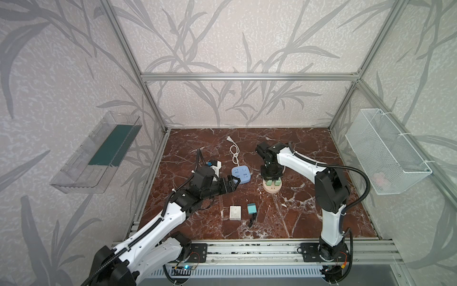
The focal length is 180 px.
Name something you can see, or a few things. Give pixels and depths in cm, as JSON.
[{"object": "teal charger adapter", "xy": [251, 207], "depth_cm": 86.9}, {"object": "white charger adapter", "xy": [235, 212], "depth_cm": 84.0}, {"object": "black coiled small cable", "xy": [254, 216], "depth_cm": 84.1}, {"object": "white wire mesh basket", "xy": [399, 170], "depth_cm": 60.9}, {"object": "right base wiring", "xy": [335, 273], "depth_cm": 72.5}, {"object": "white plug cable", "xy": [234, 150], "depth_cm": 111.3}]
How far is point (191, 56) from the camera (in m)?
0.91
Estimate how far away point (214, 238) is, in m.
0.79
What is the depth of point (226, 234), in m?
0.80
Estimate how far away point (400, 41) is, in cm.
75.0
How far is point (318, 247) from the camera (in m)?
0.76
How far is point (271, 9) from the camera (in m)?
0.76
